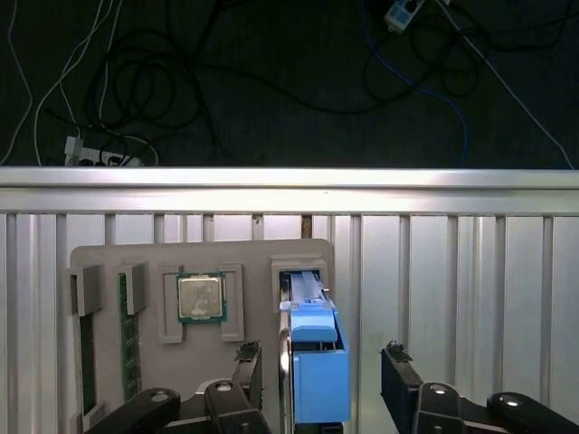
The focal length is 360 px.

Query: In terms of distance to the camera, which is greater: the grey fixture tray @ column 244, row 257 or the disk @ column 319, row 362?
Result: The grey fixture tray
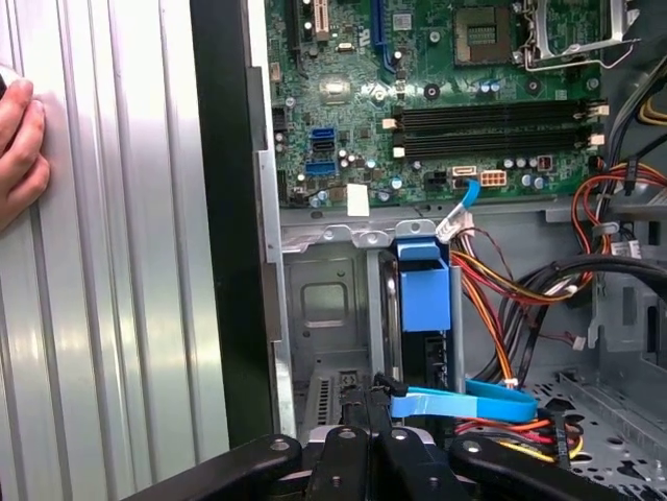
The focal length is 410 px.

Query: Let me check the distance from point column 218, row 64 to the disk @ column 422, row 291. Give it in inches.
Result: 4.9 inches
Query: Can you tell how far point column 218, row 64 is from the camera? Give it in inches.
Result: 6.2 inches
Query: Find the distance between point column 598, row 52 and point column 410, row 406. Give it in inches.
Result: 11.5 inches
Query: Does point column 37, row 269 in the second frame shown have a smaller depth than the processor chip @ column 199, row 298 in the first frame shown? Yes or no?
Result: No
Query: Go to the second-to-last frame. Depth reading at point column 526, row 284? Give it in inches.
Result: 11.5 inches
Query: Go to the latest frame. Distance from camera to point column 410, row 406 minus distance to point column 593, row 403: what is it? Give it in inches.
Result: -4.5 inches
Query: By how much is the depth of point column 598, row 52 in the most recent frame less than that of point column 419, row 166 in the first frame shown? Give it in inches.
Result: 31.5 inches
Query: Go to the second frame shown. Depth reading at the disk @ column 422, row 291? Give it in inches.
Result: 7.1 inches
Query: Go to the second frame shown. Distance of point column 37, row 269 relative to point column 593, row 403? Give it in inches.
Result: 17.7 inches
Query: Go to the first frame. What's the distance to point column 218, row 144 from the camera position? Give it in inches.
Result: 42.8 inches
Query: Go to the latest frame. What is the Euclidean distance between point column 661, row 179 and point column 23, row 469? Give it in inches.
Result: 21.8 inches
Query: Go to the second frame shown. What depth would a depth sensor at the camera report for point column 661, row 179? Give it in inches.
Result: 10.7 inches
